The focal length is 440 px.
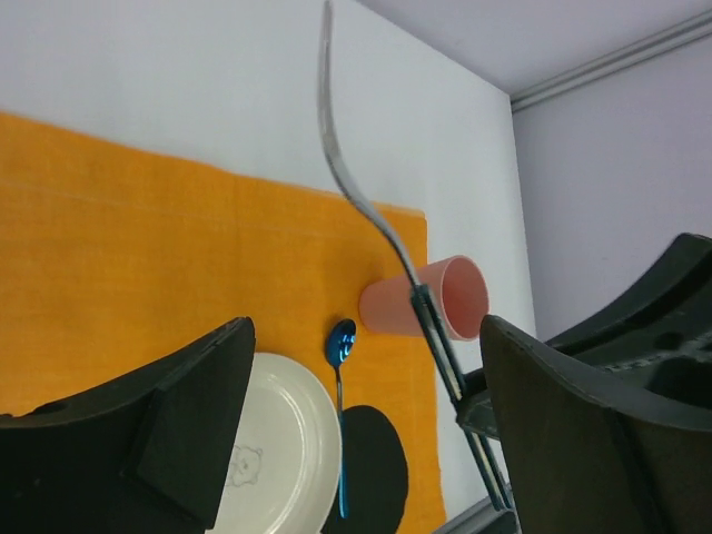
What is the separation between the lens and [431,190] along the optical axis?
64.3 centimetres

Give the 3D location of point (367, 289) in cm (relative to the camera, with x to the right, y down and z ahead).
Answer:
(0.7, 2.6, 50.9)

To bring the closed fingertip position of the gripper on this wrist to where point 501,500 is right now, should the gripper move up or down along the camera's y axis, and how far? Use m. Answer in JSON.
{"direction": "down", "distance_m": 0.084}

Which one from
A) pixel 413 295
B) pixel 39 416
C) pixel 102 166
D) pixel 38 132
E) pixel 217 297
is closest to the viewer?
pixel 39 416

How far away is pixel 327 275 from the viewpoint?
479 millimetres

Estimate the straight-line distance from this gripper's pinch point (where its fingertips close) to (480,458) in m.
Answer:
0.087

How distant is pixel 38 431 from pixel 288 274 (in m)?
0.394

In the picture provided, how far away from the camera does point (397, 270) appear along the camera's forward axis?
0.562 meters

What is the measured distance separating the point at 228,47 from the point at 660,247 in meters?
0.724

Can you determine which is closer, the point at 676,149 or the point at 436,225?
the point at 436,225

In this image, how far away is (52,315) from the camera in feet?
0.986

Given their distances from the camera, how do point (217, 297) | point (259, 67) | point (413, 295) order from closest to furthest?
point (413, 295)
point (217, 297)
point (259, 67)

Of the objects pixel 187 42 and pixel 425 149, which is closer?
pixel 187 42

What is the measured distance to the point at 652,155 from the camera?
0.735m

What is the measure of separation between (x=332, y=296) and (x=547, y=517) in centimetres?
39.6

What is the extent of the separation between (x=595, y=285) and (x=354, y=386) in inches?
21.51

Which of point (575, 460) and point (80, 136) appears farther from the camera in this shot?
point (80, 136)

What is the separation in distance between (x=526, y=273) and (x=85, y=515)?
84.5cm

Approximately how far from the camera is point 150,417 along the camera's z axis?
0.259ft

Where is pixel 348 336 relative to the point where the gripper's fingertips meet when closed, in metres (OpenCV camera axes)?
(-0.015, 0.055, 0.319)

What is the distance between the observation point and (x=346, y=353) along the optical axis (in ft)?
1.535

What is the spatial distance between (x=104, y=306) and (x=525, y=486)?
0.321 m

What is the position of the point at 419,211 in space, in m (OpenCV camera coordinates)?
(0.082, -0.079, 0.616)

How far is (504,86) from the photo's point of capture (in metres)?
0.860

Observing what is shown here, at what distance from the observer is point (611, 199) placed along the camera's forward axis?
2.559 feet

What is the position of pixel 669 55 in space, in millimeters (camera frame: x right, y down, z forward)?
(515, -356, 720)

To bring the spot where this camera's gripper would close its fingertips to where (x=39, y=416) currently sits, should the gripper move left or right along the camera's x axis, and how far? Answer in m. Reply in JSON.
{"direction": "left", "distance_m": 0.049}
